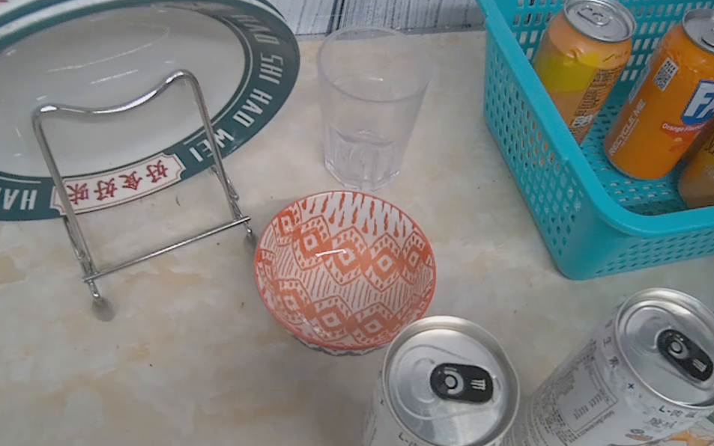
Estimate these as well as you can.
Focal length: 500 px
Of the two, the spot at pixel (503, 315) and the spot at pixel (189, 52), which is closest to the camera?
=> The spot at pixel (189, 52) is closest.
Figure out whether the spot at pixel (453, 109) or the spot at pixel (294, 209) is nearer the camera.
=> Closer: the spot at pixel (294, 209)
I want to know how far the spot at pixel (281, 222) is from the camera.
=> It's 33.9 cm away.
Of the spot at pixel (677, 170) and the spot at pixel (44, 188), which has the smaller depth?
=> The spot at pixel (44, 188).
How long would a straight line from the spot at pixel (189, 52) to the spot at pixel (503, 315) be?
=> I'd say 26.1 cm.
